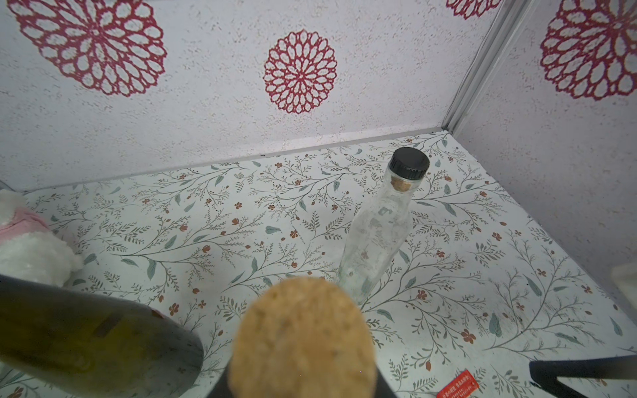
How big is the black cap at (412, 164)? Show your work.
Actual size ~ 3.0 cm
Edges: (393, 155), (426, 171)
Size in the image = sqrt((426 - 393)**2 + (171 - 155)**2) = 37 px
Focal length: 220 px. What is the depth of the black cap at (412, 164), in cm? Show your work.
Depth = focal length * actual size / size in the image = 220 * 3.0 / 37 = 17.8 cm
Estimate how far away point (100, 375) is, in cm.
17.6
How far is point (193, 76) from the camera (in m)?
0.46
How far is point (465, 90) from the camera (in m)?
0.60
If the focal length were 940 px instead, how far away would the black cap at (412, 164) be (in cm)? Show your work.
Depth = focal length * actual size / size in the image = 940 * 3.0 / 37 = 76.2 cm
